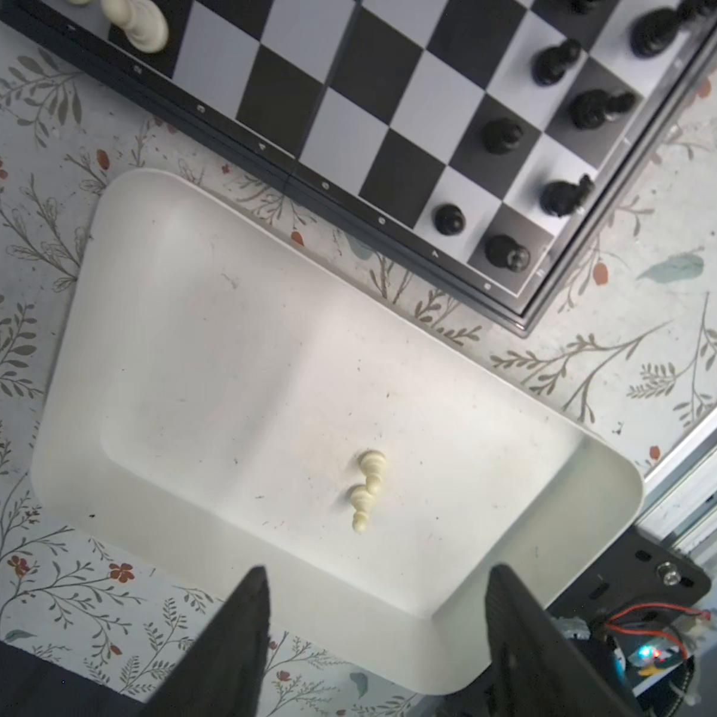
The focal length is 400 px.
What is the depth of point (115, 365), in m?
0.22
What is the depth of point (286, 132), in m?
0.16
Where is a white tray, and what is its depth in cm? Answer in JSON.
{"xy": [235, 374], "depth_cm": 22.2}
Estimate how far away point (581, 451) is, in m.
0.23
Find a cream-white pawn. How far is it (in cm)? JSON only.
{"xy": [139, 28], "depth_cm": 14.8}
